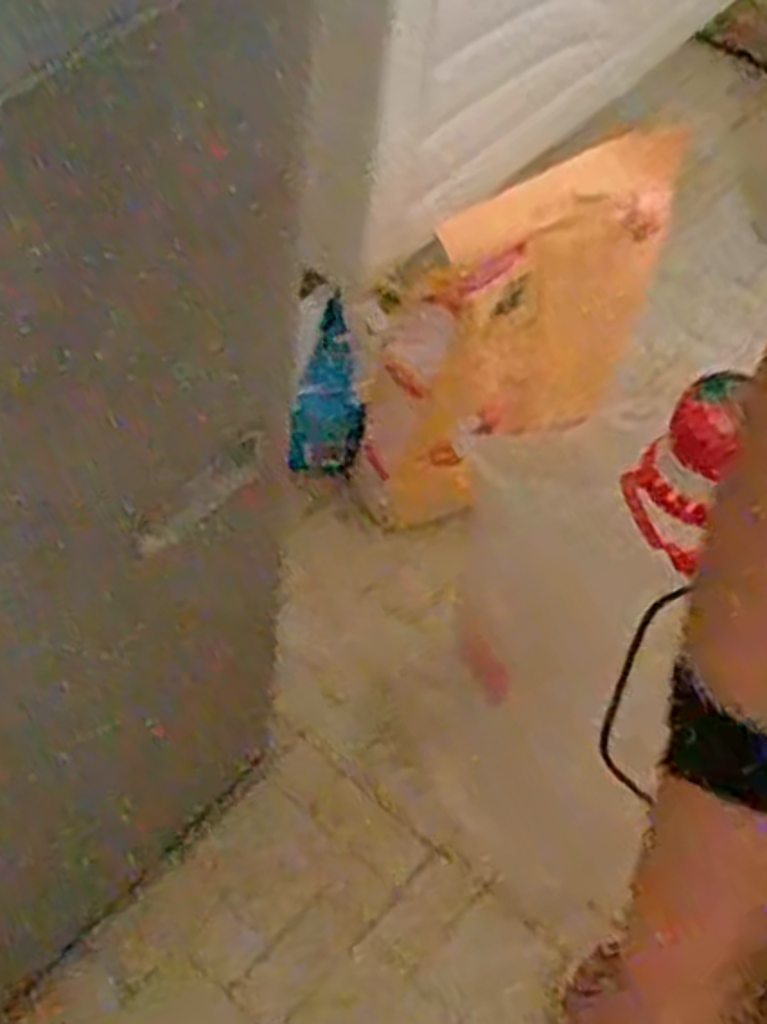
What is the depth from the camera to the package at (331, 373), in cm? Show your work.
Opposite edges: (338, 289), (321, 474)
Physical size parallel to the image plane ≈ 17.5 cm
Size in pixels = √((338 - 321)² + (474 - 289)²) = 186 px
Focal length ≈ 1240 px
Depth = focal length · physical size / size in pixels = 1240 · 17.5 / 186 = 116.7 cm
